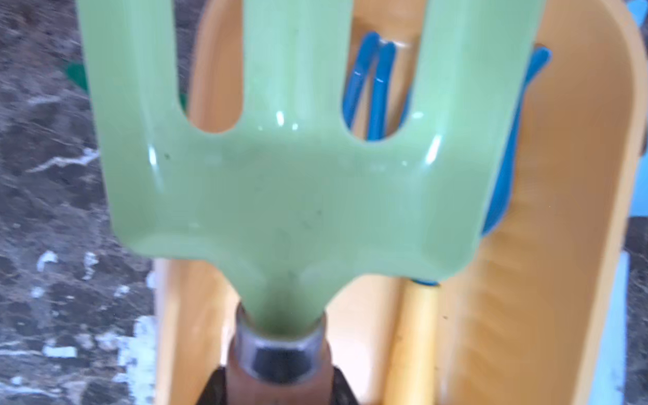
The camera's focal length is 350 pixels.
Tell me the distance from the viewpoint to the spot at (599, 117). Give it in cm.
approx. 14.3 centimeters
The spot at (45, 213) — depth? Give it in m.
approx. 0.175 meters
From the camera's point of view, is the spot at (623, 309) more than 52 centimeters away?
nope
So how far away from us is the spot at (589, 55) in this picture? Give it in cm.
approx. 13.8 centimeters
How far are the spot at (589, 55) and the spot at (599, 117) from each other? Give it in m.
approx. 0.022 meters
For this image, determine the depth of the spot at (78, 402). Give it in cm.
approx. 18.9 centimeters
